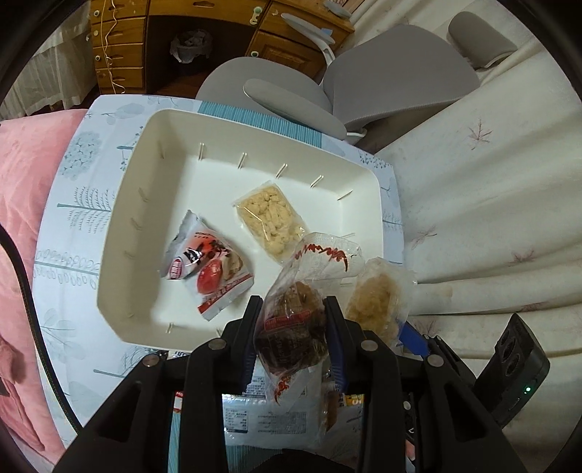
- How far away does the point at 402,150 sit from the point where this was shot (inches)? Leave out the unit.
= 17.3
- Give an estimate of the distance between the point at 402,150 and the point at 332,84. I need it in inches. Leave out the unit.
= 15.9
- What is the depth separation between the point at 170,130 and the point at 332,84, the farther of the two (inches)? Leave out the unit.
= 15.9
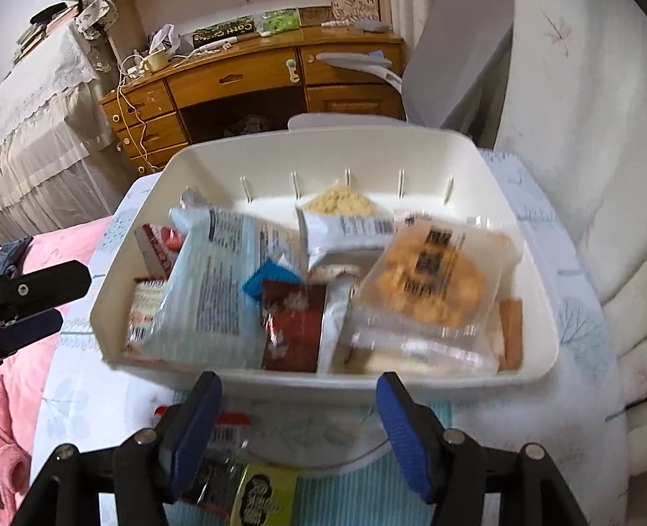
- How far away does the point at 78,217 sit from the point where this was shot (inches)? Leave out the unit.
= 46.4
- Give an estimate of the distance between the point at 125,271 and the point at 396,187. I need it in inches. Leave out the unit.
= 11.4
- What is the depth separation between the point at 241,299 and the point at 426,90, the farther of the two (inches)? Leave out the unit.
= 15.6
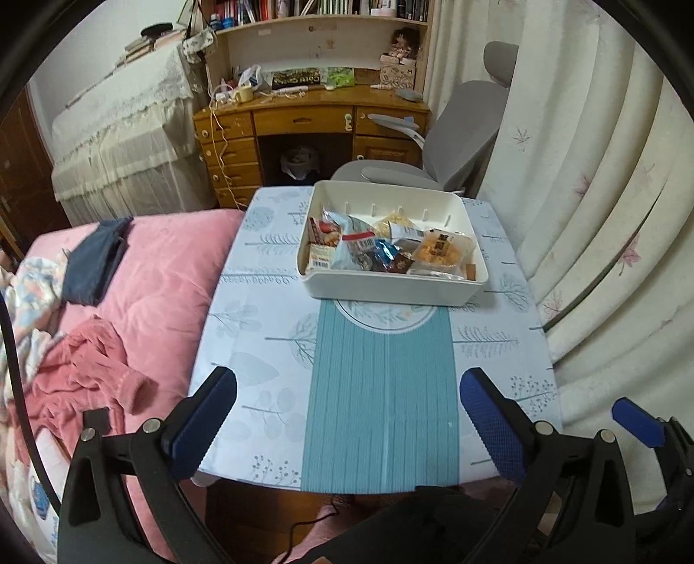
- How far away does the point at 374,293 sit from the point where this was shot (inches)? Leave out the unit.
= 17.5
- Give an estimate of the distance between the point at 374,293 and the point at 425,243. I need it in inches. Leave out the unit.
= 5.2
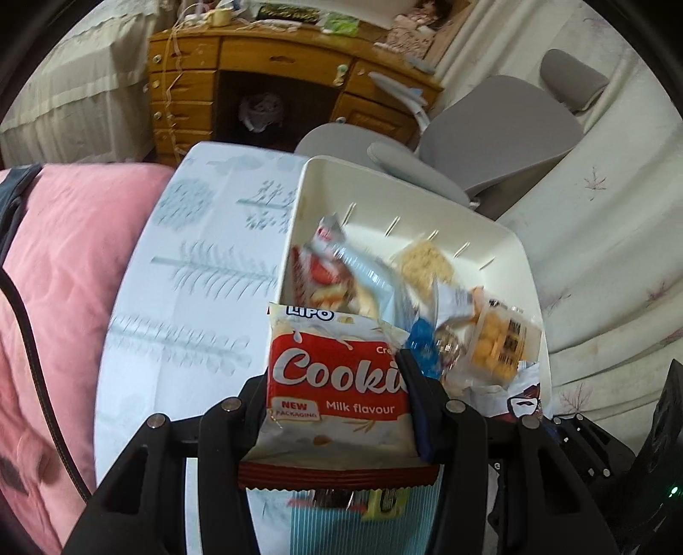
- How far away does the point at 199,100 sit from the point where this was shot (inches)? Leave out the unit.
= 29.5
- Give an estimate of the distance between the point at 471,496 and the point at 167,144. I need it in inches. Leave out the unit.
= 55.9
